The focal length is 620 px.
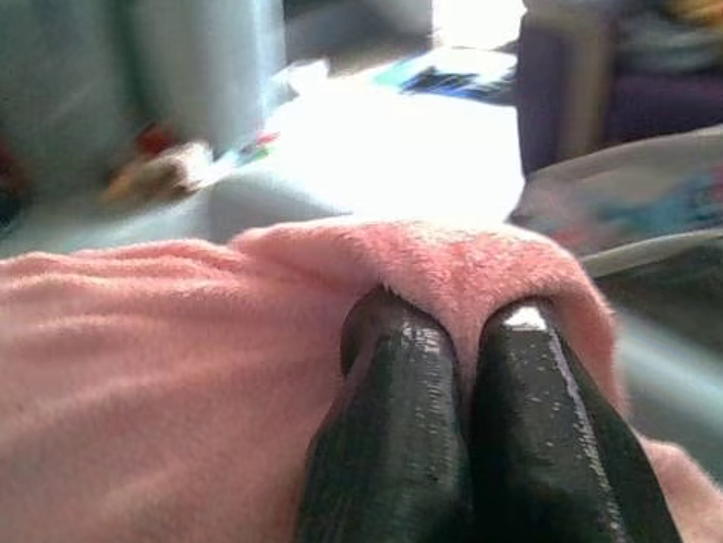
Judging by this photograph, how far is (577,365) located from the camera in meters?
0.07

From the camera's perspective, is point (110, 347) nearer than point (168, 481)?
No

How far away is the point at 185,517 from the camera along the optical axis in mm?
87

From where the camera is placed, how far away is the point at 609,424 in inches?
2.38

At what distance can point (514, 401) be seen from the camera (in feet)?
0.21

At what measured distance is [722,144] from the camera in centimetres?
103.2

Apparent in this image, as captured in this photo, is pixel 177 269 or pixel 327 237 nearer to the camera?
pixel 327 237

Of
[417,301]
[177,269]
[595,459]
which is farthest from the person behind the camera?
[177,269]

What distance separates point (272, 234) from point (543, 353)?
7.2 cm

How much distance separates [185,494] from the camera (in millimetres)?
89

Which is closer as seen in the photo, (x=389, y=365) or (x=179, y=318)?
(x=389, y=365)

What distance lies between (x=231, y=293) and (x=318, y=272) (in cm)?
1.6

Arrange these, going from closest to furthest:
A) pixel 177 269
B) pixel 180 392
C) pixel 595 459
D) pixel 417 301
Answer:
pixel 595 459 → pixel 417 301 → pixel 180 392 → pixel 177 269

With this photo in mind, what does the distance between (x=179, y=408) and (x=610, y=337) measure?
0.07m

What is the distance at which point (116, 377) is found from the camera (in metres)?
0.11

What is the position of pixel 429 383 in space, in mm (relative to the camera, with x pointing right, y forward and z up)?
(7, 66, -12)

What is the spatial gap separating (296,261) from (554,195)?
1.02 metres

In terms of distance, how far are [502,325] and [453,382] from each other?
12mm

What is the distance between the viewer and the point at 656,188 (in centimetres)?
107.2

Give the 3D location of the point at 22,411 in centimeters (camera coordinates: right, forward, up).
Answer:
(-5.9, 11.2, -2.4)

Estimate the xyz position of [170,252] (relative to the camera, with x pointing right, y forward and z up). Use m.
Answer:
(-0.052, 0.172, 0.005)

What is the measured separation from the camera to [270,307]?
10.9 centimetres
